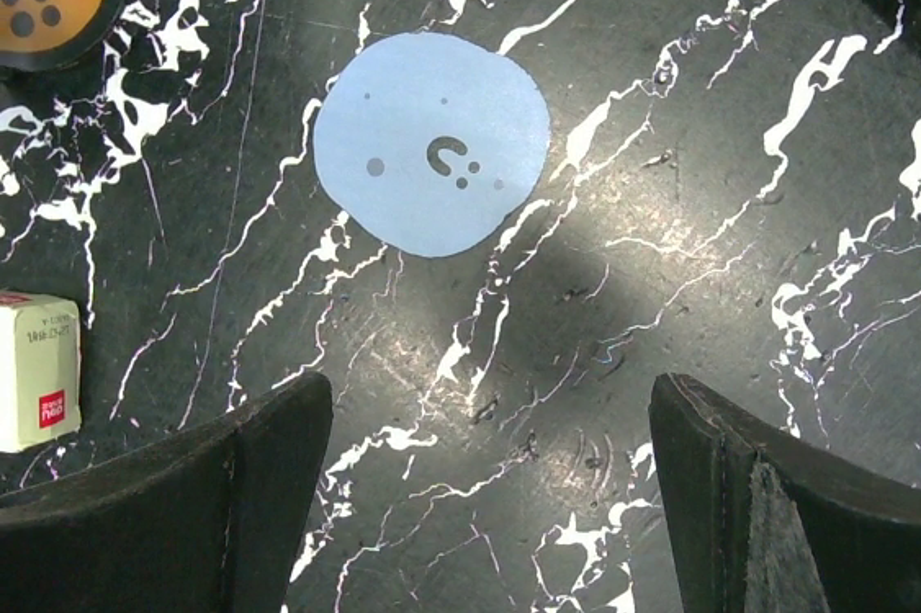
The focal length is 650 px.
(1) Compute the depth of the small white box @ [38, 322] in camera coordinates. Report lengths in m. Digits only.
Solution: 0.237
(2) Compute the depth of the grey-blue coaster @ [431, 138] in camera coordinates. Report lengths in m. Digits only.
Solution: 0.243
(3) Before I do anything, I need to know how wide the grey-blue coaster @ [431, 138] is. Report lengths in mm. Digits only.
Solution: 85
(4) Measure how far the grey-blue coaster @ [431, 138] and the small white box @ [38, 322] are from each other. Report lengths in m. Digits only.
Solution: 0.162
